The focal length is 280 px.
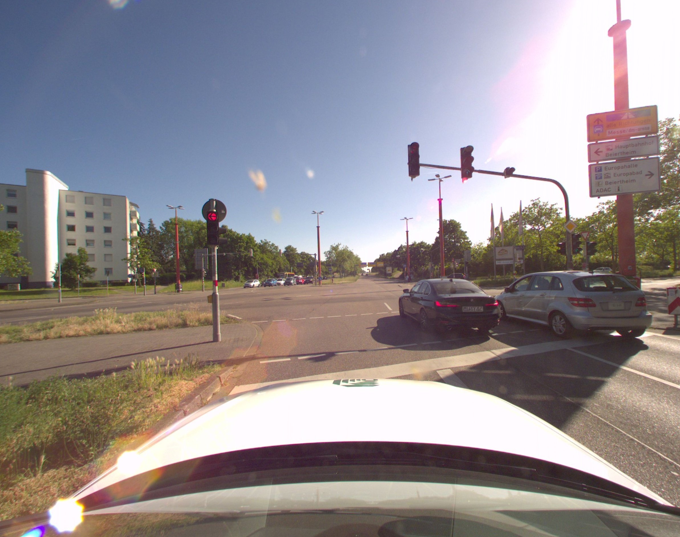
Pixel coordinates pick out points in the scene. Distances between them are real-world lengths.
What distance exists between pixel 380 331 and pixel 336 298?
35.9 feet

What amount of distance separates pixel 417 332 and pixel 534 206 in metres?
38.0

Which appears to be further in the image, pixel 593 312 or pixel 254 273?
pixel 254 273

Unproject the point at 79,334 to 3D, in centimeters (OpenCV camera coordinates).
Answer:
(-776, 196, 859)

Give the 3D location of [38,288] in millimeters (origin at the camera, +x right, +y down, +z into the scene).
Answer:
(-51526, 3449, 49850)

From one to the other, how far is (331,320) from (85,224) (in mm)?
68328

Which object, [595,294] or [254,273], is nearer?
[595,294]

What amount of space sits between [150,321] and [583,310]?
40.3 feet

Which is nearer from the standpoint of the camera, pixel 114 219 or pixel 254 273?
pixel 114 219

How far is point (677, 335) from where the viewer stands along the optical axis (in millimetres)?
6141

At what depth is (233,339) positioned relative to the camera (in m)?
7.14

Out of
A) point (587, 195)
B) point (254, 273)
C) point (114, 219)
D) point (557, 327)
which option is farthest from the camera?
point (254, 273)

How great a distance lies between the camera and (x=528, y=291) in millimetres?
7573

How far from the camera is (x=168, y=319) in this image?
31.9 ft

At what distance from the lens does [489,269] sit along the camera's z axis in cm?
6425

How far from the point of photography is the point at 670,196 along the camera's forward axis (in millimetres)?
22486

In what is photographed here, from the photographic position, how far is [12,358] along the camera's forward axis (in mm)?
6183

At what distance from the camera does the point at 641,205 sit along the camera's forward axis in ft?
73.0

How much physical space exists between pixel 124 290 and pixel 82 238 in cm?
1876

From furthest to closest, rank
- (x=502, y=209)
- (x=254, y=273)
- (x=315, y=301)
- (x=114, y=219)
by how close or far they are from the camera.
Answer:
(x=254, y=273) → (x=114, y=219) → (x=502, y=209) → (x=315, y=301)

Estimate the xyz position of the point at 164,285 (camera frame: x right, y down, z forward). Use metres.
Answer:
(-34.93, 3.53, 57.06)

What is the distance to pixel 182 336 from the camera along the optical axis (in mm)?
7671

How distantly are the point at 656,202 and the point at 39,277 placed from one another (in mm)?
82795
